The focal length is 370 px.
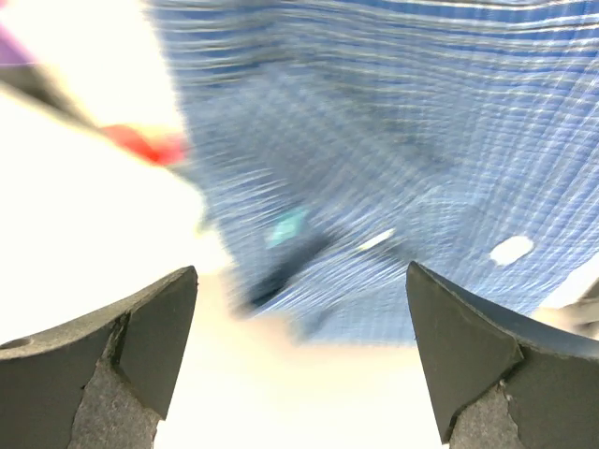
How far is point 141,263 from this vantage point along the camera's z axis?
12.84 inches

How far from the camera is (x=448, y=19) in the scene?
0.475 feet

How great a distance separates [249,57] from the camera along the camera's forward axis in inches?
6.75

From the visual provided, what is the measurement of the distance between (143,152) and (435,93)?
0.561ft

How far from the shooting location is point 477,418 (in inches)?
3.45

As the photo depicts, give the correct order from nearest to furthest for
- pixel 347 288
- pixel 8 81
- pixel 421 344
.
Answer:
pixel 421 344 < pixel 8 81 < pixel 347 288

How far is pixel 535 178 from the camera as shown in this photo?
19.6 cm

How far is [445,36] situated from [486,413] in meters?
0.140

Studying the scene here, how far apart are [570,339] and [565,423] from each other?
2.0cm

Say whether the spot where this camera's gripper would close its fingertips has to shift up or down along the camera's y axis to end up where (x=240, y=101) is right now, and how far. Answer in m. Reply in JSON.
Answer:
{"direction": "up", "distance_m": 0.083}

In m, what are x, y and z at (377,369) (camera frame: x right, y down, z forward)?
(0.063, 0.125, 0.318)

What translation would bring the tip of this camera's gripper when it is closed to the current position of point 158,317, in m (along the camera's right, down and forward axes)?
(-0.041, 0.009, -0.042)

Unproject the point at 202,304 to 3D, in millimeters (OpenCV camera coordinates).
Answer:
(-100, 77, 359)

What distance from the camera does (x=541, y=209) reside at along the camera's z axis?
0.211 m

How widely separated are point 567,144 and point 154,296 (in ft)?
0.645

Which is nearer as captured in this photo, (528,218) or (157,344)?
(157,344)

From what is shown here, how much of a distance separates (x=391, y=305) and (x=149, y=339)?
0.246 m

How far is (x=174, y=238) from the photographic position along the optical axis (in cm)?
29.9

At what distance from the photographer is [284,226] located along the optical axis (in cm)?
25.4

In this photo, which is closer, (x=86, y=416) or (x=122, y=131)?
(x=86, y=416)

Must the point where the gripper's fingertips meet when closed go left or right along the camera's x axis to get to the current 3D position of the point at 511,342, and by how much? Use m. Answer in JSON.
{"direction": "right", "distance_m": 0.044}

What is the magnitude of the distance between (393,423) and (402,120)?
9.39 inches

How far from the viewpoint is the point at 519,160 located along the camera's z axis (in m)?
0.190

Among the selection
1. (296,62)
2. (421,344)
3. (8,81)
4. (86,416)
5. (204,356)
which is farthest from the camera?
(204,356)

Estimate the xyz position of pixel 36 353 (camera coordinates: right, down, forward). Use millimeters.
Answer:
(-46, 22, 62)

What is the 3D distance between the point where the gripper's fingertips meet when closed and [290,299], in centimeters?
16.1
